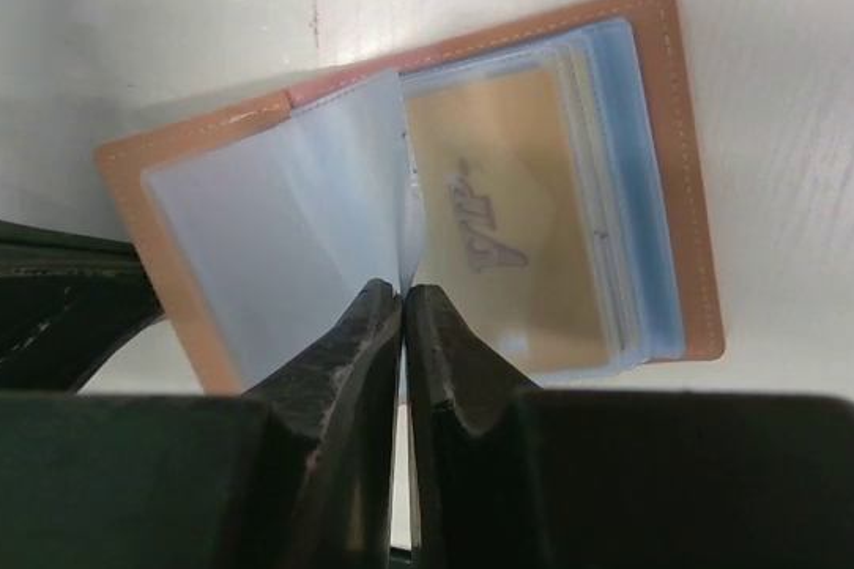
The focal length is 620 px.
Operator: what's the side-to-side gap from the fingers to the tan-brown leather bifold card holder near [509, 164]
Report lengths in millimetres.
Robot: 28 millimetres to the right, roughly.
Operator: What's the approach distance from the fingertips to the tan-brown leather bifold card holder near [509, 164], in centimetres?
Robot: Close to 3.8 centimetres.
